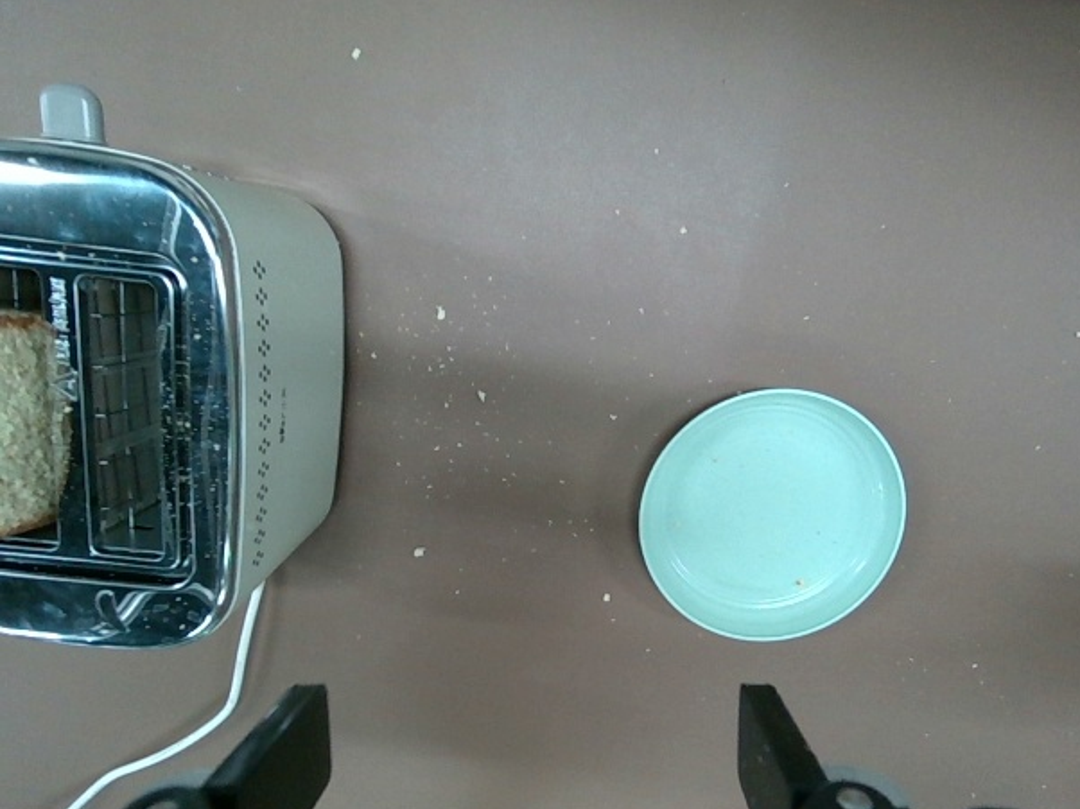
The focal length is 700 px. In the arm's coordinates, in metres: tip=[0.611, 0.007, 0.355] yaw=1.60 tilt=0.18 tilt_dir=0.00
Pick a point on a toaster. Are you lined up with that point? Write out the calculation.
Toaster: pixel (185, 286)
Going straight down, the gripper lands at: (567, 393)
Error right in the image: about -0.167 m
Error up in the image: about 0.092 m
Image right, in the arm's axes = (cos(yaw), sin(yaw)) = (cos(1.60), sin(1.60)) = (-0.029, 1.000)
Image up, in the arm's axes = (-sin(yaw), cos(yaw)) = (-1.000, -0.029)
Move = error right * image right + error up * image up = -0.167 * (-0.029, 1.000) + 0.092 * (-1.000, -0.029) = (-0.087, -0.170) m
Target = tip + move = (0.611, 0.007) + (-0.087, -0.170) = (0.524, -0.163) m
Distance to move = sqrt((-0.087)^2 + (-0.170)^2) = 0.191 m
Lined up (within 0.02 m)? 0.191 >= 0.02, so no
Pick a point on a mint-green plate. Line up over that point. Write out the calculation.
Mint-green plate: pixel (772, 517)
Going straight down, the gripper lands at: (567, 393)
Error right in the image: about 0.154 m
Error up in the image: about -0.099 m
Image right, in the arm's axes = (cos(yaw), sin(yaw)) = (cos(1.60), sin(1.60)) = (-0.029, 1.000)
Image up, in the arm's axes = (-sin(yaw), cos(yaw)) = (-1.000, -0.029)
Move = error right * image right + error up * image up = 0.154 * (-0.029, 1.000) + (-0.099) * (-1.000, -0.029) = (0.095, 0.157) m
Target = tip + move = (0.611, 0.007) + (0.095, 0.157) = (0.706, 0.164) m
Distance to move = sqrt(0.095^2 + 0.157^2) = 0.184 m
Lined up before moving (within 0.02 m)? 0.184 >= 0.02, so no
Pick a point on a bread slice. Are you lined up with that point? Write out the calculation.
Bread slice: pixel (33, 411)
Going straight down, the gripper lands at: (567, 393)
Error right in the image: about -0.250 m
Error up in the image: about 0.035 m (measured parallel to the ground, though from here the point appears below the landing spot)
Image right, in the arm's axes = (cos(yaw), sin(yaw)) = (cos(1.60), sin(1.60)) = (-0.029, 1.000)
Image up, in the arm's axes = (-sin(yaw), cos(yaw)) = (-1.000, -0.029)
Move = error right * image right + error up * image up = -0.250 * (-0.029, 1.000) + 0.035 * (-1.000, -0.029) = (-0.028, -0.251) m
Target = tip + move = (0.611, 0.007) + (-0.028, -0.251) = (0.583, -0.244) m
Distance to move = sqrt((-0.028)^2 + (-0.251)^2) = 0.253 m
Lined up (within 0.02 m)? 0.253 >= 0.02, so no
